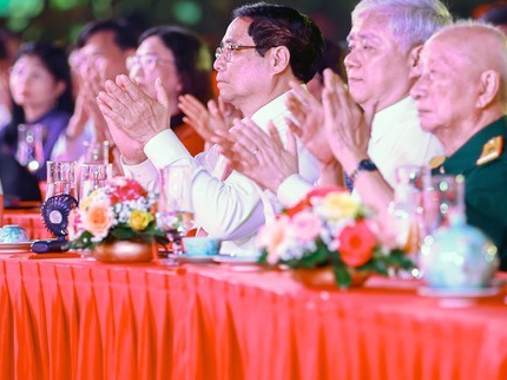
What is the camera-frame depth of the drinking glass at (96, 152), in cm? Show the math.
Edge pixels: (81, 160), (108, 160)
Actual size across the line of sight ≈ 11.9 cm
Size in pixels = 108 - 81 = 27 px
Focal length ≈ 2370 px
Depth = focal length × actual size / size in pixels = 2370 × 11.9 / 27 = 1044.6 cm
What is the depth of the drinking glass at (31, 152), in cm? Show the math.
Edge pixels: (31, 124), (31, 173)
Actual size across the line of sight ≈ 24.0 cm
Size in pixels = 173 - 124 = 49 px
Depth = focal length × actual size / size in pixels = 2370 × 24.0 / 49 = 1160.8 cm
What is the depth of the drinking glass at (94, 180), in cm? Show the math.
Edge pixels: (81, 163), (81, 201)
Actual size across the line of sight ≈ 10.8 cm
Size in pixels = 201 - 163 = 38 px
Depth = focal length × actual size / size in pixels = 2370 × 10.8 / 38 = 673.6 cm
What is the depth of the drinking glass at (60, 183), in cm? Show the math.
Edge pixels: (49, 161), (49, 197)
Actual size across the line of sight ≈ 10.6 cm
Size in pixels = 197 - 161 = 36 px
Depth = focal length × actual size / size in pixels = 2370 × 10.6 / 36 = 697.8 cm
